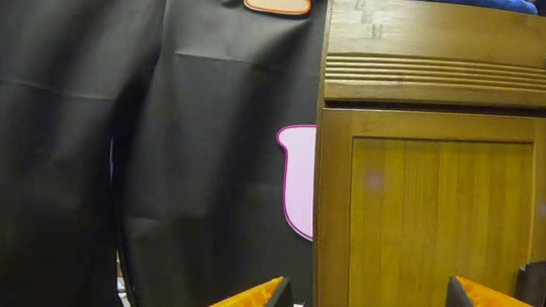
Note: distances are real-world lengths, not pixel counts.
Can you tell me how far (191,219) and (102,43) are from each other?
0.40m

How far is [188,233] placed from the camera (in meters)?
0.62

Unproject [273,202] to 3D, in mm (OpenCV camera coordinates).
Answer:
(-2, 113, 660)

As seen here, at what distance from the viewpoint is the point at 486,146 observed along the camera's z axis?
0.19m

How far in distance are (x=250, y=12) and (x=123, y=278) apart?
696 millimetres

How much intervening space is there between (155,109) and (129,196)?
0.631ft

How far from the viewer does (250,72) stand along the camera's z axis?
65.5 centimetres

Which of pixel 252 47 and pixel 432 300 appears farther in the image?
pixel 252 47

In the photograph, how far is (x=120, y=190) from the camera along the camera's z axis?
1.896 ft

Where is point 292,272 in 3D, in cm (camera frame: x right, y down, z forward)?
(2.8, 28.7, 65.2)

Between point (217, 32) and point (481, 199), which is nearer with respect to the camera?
point (481, 199)

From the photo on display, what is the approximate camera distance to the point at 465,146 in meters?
0.19

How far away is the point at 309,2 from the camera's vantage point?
0.69m

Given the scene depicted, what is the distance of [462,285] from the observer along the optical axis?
115 millimetres

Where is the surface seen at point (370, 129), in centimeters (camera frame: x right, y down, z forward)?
(6.4, -1.8, 20.7)

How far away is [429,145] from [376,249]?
3.50 inches

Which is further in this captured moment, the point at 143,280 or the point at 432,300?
the point at 143,280

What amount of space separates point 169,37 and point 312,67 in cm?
32.1

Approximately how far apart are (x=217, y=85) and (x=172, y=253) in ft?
1.28

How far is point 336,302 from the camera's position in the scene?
205mm

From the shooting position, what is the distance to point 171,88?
2.024 ft
